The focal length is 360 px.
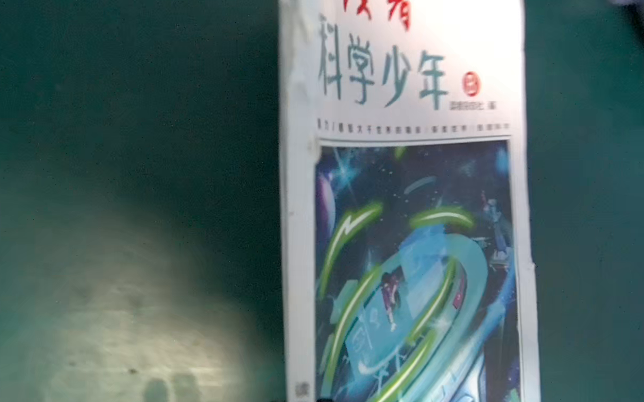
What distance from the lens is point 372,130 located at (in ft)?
0.46

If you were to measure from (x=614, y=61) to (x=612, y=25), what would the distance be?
0.02 m

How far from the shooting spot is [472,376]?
0.17 metres

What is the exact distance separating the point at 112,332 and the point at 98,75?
0.345 feet

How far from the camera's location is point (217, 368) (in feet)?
0.53

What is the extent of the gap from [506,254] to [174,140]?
17.1 cm

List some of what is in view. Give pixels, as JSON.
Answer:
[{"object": "book", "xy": [415, 253]}]

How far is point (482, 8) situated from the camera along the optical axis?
0.19 metres

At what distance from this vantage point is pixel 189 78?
163mm

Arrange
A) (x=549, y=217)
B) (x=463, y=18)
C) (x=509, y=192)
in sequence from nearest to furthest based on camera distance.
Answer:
(x=463, y=18)
(x=509, y=192)
(x=549, y=217)

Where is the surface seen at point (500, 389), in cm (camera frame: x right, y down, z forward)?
(9.0, 9.0, 18.6)

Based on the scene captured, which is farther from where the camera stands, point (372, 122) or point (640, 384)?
point (640, 384)

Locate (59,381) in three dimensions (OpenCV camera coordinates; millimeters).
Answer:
(-114, 73, 139)

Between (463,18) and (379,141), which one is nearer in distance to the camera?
(379,141)

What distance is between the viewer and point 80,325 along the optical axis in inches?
5.62

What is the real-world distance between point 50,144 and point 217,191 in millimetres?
71

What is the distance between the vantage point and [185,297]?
158 mm

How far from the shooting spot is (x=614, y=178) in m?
0.26
